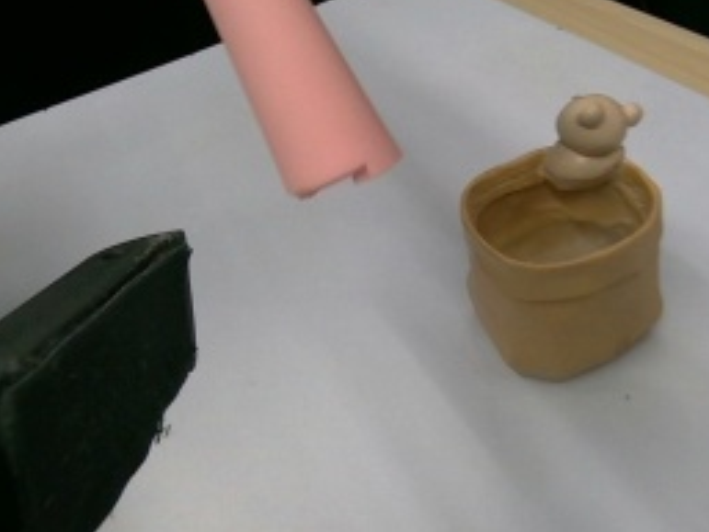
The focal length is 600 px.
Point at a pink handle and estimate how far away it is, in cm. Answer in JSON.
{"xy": [324, 130], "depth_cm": 14.0}
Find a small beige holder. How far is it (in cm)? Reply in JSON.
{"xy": [561, 210], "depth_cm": 27.0}
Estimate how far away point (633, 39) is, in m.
0.49
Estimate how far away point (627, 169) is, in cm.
24.4
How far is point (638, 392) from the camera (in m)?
0.25
